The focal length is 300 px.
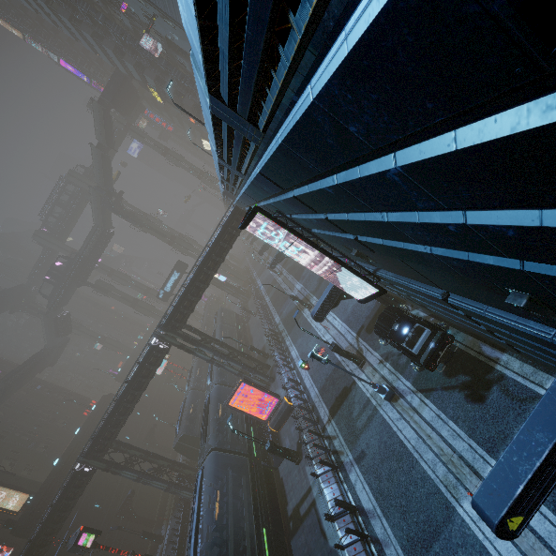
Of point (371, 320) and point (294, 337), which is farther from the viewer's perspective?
point (294, 337)

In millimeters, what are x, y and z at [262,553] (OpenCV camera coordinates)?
(-782, 14011, 15504)

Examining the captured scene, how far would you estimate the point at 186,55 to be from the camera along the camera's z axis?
37990mm

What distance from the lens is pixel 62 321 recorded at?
58209 mm

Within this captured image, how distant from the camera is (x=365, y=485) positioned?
14.4m

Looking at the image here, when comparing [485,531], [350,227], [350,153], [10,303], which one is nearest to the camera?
[350,153]

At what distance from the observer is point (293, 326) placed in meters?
32.4

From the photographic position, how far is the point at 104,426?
26.8 meters

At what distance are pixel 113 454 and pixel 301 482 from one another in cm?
3895

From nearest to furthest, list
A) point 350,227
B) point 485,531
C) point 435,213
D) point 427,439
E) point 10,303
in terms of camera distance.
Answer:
point 435,213 < point 350,227 < point 485,531 < point 427,439 < point 10,303

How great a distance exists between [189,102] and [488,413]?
164 ft

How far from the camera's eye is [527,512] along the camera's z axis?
5.63 m

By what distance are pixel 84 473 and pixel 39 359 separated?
36704 mm

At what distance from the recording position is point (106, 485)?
40.4 metres

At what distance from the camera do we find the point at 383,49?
5.15ft

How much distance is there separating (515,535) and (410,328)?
29.7 ft

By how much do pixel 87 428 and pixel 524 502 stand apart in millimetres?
56426

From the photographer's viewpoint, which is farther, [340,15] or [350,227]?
[350,227]

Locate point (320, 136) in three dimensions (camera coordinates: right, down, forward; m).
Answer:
(0.44, -1.45, 3.04)

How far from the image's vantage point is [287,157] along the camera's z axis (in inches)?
171

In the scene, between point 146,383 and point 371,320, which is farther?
point 146,383

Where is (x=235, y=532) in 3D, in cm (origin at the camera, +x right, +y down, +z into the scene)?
(-248, 1515, 1821)

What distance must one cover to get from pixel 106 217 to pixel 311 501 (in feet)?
189
